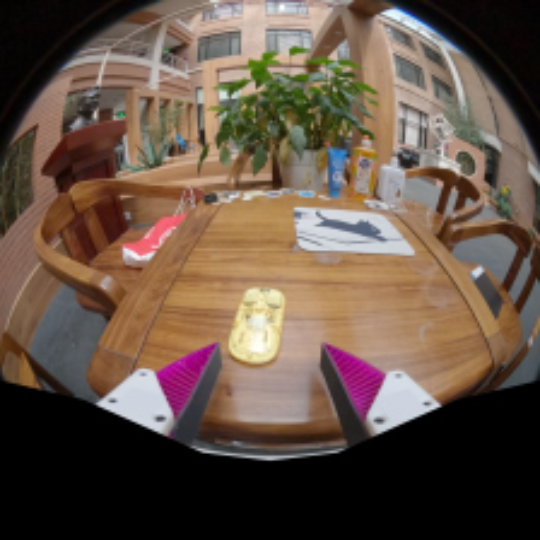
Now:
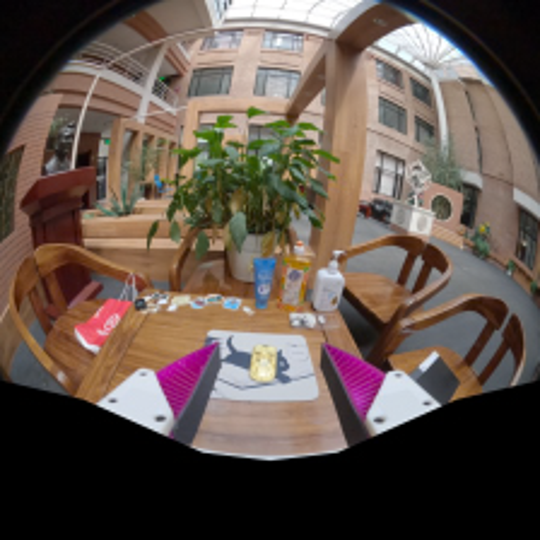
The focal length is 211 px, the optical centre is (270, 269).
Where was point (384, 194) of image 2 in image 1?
[410, 144]
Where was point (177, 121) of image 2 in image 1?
[191, 84]
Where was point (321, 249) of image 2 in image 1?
hidden
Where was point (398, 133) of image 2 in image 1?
[418, 88]
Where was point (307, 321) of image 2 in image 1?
[380, 205]
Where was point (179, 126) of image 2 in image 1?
[194, 88]
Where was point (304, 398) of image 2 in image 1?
[404, 253]
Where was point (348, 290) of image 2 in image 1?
hidden
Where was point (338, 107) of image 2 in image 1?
[364, 55]
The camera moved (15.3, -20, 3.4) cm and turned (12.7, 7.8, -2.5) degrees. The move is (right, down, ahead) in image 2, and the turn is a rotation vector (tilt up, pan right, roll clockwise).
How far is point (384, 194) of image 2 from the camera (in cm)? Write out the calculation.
Same point in image 1: (410, 144)
Lens distortion: too large to triangulate
Depth ~ 657.8 cm
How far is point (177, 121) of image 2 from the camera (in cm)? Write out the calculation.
Same point in image 1: (191, 84)
Lens distortion: too large to triangulate
Depth ~ 571.7 cm
